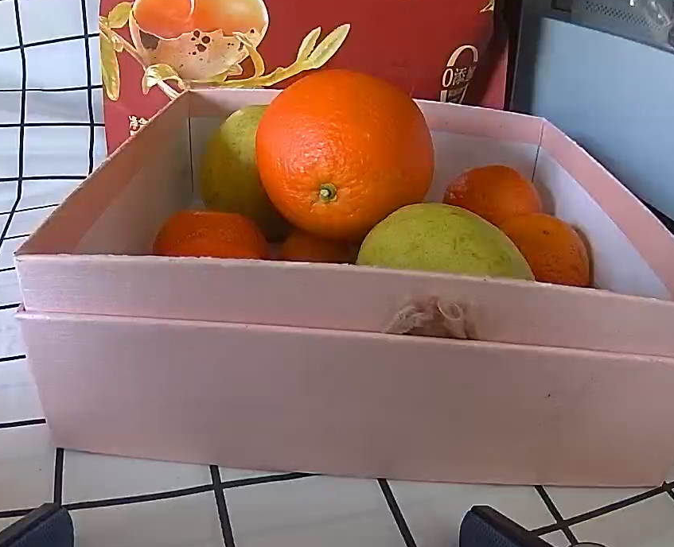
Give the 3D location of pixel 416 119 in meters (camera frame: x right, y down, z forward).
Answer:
(0.031, -0.059, 0.220)

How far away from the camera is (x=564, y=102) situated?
1.161ft

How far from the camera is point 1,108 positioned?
0.343 metres

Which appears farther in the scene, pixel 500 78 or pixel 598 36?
pixel 500 78

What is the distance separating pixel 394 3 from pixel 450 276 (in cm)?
22.7

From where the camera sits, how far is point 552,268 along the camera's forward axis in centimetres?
23.0

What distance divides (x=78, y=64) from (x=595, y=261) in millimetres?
354

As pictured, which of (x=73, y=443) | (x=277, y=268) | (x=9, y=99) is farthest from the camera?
(x=9, y=99)

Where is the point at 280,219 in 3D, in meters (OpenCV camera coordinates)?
(-0.025, -0.025, 0.266)

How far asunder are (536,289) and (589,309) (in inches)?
0.62

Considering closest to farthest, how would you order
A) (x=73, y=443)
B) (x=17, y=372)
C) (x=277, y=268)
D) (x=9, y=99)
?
1. (x=277, y=268)
2. (x=73, y=443)
3. (x=17, y=372)
4. (x=9, y=99)

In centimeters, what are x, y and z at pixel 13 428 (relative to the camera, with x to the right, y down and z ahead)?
(-10.7, 4.9, 17.2)

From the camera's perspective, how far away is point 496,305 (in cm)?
14.0

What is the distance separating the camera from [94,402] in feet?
0.506

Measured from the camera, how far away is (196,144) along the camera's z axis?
298 mm

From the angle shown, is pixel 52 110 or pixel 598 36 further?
pixel 52 110

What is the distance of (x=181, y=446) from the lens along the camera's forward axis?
0.533 ft

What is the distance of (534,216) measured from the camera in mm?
249

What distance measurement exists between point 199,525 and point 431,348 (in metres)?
0.078

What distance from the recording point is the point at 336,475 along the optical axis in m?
0.168

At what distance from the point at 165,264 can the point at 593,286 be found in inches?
7.25

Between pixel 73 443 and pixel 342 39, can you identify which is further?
pixel 342 39
